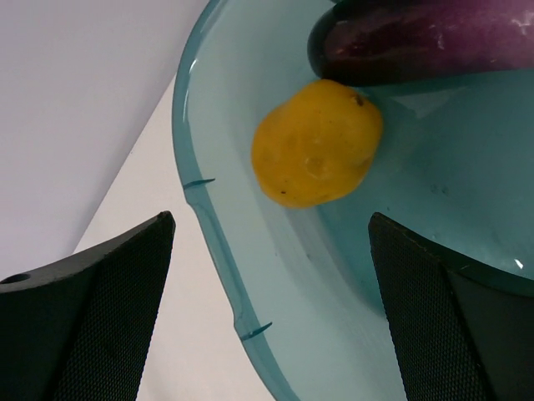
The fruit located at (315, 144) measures 3 inches across.
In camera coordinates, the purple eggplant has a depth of 6 inches.
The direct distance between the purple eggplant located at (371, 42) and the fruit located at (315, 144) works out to 2 inches.
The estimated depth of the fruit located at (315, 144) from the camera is 6 inches.
